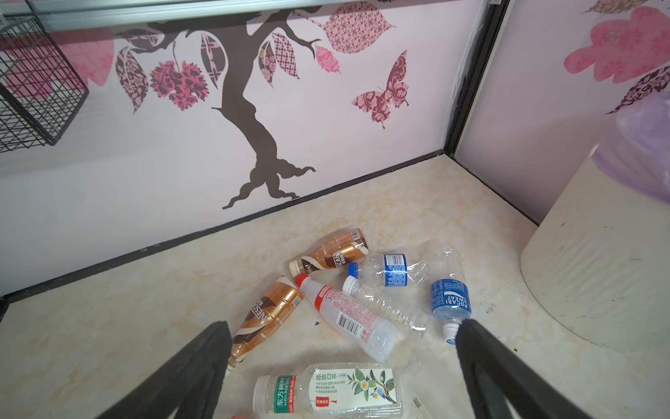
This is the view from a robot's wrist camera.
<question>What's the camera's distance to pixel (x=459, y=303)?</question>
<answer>~40.0 centimeters</answer>
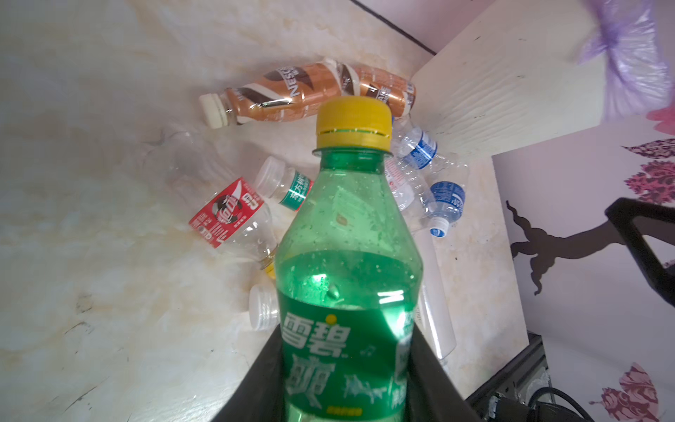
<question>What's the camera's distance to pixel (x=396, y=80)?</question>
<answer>~38.1 centimeters</answer>
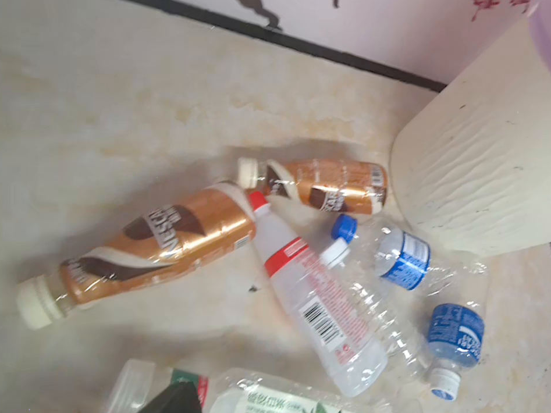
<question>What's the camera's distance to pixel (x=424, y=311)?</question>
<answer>~47.2 centimeters</answer>
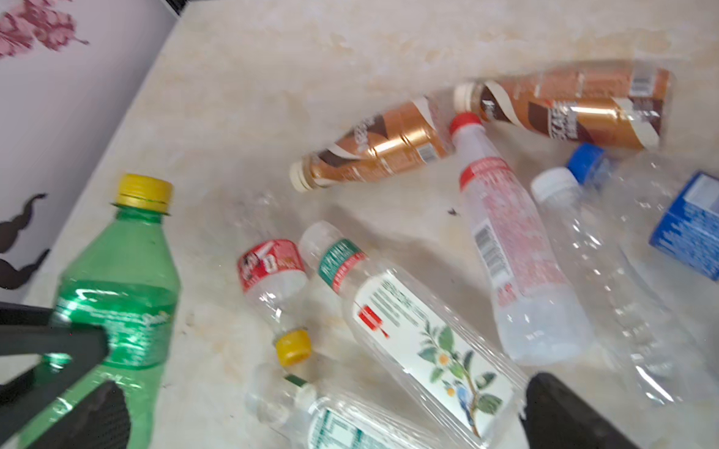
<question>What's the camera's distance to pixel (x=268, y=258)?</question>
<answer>~37.1 centimeters</answer>
